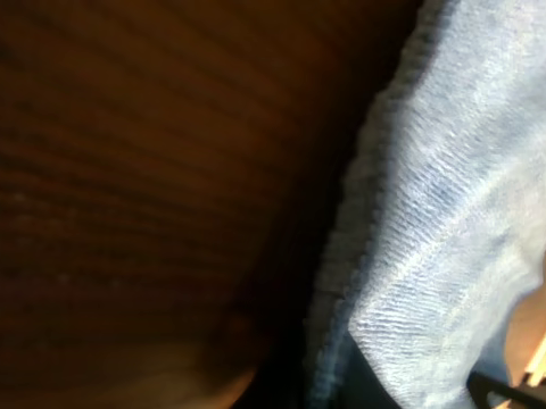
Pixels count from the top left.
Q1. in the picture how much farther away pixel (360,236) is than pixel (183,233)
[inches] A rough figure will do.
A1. 1 inch farther.

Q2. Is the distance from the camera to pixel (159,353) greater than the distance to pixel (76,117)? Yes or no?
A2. Yes

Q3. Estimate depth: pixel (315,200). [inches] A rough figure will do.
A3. Its depth is about 3 inches.

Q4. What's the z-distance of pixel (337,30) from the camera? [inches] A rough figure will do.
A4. About 3 inches.

